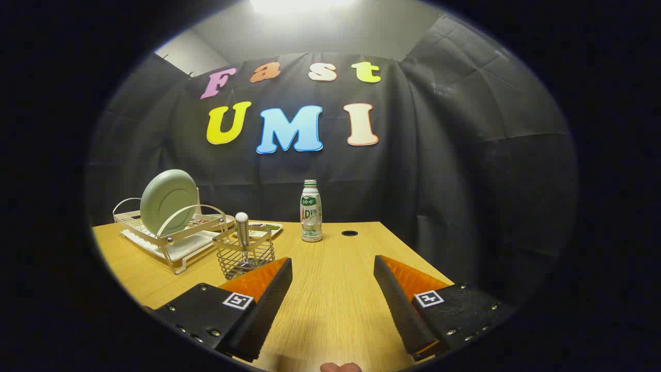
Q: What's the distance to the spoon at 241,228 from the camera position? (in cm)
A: 17.3 cm
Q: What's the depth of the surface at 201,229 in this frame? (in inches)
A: 11.3 in
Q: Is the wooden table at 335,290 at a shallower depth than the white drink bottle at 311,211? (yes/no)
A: Yes
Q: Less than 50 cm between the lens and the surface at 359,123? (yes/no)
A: No
